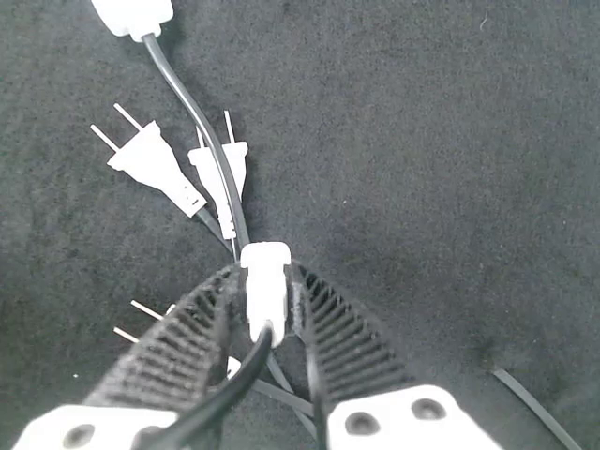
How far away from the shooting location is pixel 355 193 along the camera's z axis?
0.622 feet

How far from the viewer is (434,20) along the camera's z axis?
0.642 ft

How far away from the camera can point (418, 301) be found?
0.627 ft

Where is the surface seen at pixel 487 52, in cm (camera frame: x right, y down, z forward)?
(9.0, -7.7, 19.9)

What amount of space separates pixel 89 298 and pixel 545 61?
9.07 inches

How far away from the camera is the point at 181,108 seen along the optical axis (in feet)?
0.59

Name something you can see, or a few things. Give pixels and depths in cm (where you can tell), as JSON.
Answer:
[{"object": "black cable", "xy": [202, 127]}, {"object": "white plug", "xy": [264, 295], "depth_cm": 12.0}]

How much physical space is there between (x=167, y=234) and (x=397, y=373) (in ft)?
0.39

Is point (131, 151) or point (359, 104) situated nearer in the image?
point (131, 151)

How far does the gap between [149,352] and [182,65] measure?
5.15 inches

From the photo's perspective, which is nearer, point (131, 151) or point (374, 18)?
point (131, 151)

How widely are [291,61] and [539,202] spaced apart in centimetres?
13.2

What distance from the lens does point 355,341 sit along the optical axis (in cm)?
9.7

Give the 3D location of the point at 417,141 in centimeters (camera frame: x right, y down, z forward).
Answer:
(5.6, -3.6, 19.4)

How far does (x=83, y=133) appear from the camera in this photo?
17.6 cm

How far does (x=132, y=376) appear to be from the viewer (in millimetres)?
87

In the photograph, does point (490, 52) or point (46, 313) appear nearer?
point (46, 313)

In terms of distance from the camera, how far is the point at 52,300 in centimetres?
17.3
